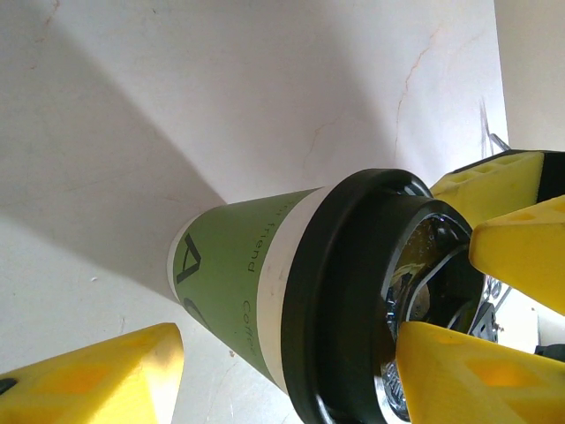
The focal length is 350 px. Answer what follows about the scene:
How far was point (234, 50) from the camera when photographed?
0.677 ft

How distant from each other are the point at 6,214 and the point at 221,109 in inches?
4.54

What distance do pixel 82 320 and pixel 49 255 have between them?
0.033 metres

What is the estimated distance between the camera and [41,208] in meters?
0.146

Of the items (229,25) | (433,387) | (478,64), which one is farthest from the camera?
(478,64)

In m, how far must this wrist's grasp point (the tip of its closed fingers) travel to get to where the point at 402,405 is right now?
0.038

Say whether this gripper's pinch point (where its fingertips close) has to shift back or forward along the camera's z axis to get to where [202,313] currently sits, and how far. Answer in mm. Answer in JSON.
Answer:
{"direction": "forward", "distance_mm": 47}

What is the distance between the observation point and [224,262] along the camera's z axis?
122 millimetres

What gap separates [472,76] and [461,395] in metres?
0.472

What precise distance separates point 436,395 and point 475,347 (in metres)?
0.013

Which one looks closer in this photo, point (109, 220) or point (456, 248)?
point (456, 248)

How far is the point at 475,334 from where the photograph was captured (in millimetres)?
434

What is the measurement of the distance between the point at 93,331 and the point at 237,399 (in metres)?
0.099

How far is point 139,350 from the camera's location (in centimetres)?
7.6

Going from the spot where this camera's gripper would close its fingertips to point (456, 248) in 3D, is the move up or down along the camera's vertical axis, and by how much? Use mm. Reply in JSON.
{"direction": "up", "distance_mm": 22}

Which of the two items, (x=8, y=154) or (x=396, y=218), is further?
(x=8, y=154)

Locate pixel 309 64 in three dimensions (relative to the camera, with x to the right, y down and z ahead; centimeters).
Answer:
(1.9, -10.5, 24.6)

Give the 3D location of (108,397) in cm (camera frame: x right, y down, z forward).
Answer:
(-3.0, 3.2, 5.9)

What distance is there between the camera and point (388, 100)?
313 millimetres

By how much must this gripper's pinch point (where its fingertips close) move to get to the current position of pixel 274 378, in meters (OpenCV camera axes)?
(-0.004, 0.014, 0.007)

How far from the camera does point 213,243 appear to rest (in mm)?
136

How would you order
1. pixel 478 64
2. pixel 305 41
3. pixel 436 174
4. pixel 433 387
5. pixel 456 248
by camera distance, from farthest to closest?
pixel 478 64 → pixel 436 174 → pixel 305 41 → pixel 456 248 → pixel 433 387

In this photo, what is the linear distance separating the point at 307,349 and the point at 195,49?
169 mm

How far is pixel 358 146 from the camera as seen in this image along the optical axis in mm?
285

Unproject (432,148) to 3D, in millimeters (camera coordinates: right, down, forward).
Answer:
(158, -66, 365)

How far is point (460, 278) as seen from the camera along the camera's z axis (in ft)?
0.397

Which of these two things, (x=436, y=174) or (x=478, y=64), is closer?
(x=436, y=174)
